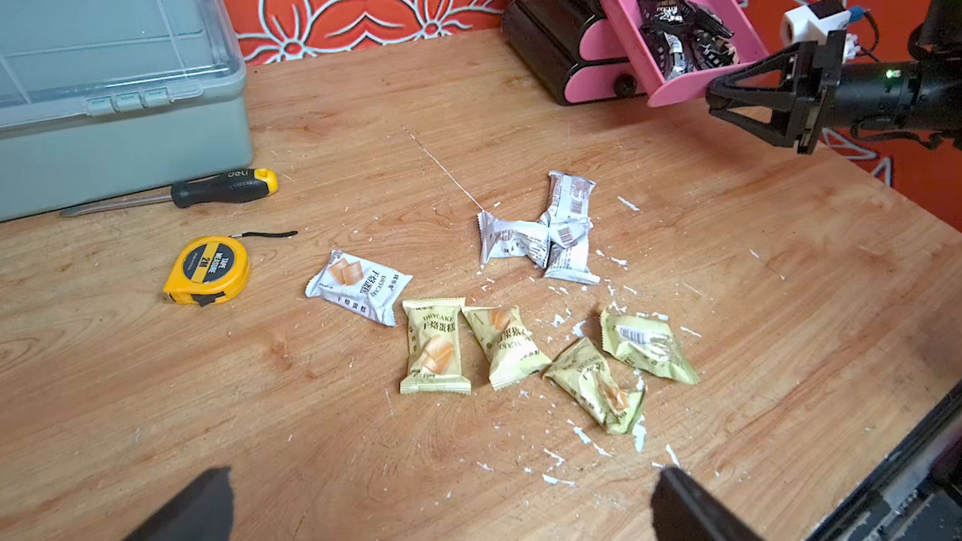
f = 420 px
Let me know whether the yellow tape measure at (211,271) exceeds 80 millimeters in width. No.
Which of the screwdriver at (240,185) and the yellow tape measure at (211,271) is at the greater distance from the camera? The screwdriver.
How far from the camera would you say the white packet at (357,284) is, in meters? 0.366 meters.
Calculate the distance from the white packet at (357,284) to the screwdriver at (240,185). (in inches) 6.4 inches.
